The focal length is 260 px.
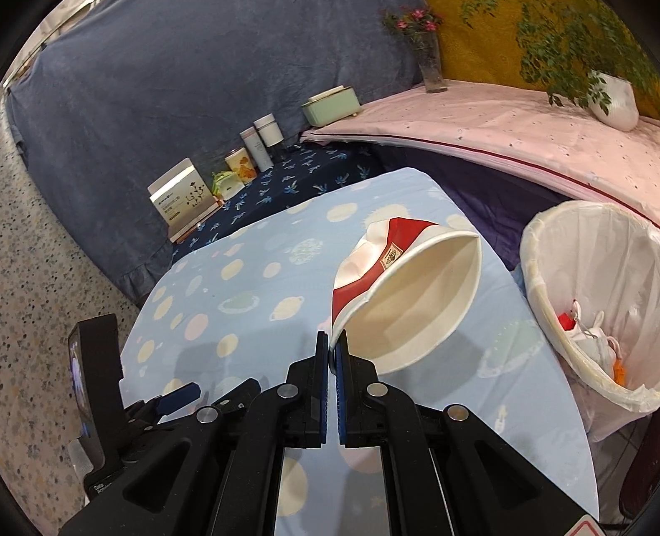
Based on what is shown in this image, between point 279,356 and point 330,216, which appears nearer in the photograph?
point 279,356

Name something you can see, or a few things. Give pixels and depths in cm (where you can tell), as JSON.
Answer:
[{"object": "trash bin", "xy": [602, 254]}, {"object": "pink ledge", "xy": [497, 121], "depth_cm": 39.4}, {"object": "blue dotted tablecloth", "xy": [247, 296], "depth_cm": 34.1}, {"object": "potted plant", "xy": [614, 100]}]

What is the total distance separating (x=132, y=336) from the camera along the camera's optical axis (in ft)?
1.420

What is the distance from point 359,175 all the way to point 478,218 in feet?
1.286

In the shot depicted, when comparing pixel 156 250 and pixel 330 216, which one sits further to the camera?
pixel 156 250

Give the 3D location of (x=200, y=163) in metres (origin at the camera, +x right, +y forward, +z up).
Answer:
(-0.504, 0.861, 0.411)

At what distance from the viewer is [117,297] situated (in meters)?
0.692

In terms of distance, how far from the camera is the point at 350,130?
0.667 meters

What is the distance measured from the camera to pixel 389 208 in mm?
354

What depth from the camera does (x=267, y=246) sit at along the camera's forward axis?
417 mm

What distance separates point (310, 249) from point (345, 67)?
0.963 meters

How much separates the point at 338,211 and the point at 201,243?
457mm

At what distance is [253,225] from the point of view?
1.682ft

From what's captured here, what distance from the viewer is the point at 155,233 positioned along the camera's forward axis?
32.99 inches

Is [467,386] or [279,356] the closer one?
[467,386]

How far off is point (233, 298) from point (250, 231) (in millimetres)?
177

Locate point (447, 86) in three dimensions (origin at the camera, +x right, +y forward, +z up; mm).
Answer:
(522, 861, 818)

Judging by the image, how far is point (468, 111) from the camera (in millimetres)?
502
